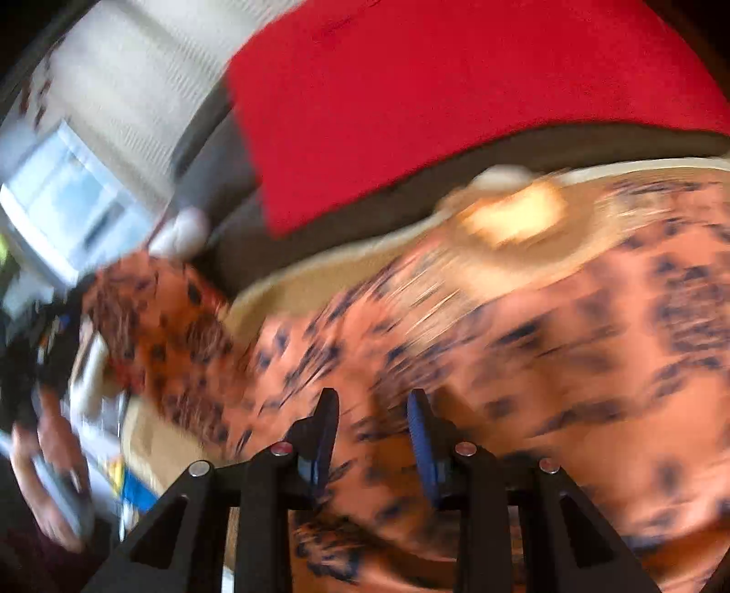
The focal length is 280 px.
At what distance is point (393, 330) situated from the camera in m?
0.21

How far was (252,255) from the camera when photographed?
1.823ft

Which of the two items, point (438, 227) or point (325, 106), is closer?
point (438, 227)

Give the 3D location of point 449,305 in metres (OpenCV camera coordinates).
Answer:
(0.050, -0.009, 0.172)

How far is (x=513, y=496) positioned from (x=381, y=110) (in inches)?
16.53

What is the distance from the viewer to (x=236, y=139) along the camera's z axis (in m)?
0.48

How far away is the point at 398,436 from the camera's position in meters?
0.15

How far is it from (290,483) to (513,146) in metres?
0.36

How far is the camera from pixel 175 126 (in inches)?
26.46

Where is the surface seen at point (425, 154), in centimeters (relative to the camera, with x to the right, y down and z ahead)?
(7.3, -21.4, 31.1)

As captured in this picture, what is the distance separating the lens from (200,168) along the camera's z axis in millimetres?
594

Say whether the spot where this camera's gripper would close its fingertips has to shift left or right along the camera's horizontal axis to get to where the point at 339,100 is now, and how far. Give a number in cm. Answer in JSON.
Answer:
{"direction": "left", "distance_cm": 4.5}

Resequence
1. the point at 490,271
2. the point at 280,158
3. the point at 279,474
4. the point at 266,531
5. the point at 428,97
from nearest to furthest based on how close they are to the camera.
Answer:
the point at 266,531 → the point at 279,474 → the point at 490,271 → the point at 428,97 → the point at 280,158

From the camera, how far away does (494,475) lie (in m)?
0.06

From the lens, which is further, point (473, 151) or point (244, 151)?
point (244, 151)

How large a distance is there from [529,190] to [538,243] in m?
0.06

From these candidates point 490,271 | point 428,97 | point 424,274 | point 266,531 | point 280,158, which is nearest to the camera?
point 266,531

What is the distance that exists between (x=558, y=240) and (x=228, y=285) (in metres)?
0.70

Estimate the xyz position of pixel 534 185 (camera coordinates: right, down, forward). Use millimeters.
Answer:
(139, -113, 186)

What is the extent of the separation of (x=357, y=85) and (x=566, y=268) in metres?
0.38

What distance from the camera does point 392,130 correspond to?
12.41 inches

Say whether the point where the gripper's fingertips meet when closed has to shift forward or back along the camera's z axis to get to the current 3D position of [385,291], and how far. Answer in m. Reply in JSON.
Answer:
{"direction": "forward", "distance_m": 0.116}

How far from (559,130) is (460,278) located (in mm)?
246

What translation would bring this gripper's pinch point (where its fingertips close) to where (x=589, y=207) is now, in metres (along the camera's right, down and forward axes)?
(0.159, -0.119, 0.016)

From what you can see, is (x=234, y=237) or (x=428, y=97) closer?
(x=428, y=97)

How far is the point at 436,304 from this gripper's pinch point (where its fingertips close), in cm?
8.4

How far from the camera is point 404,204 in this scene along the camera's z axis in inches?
14.57
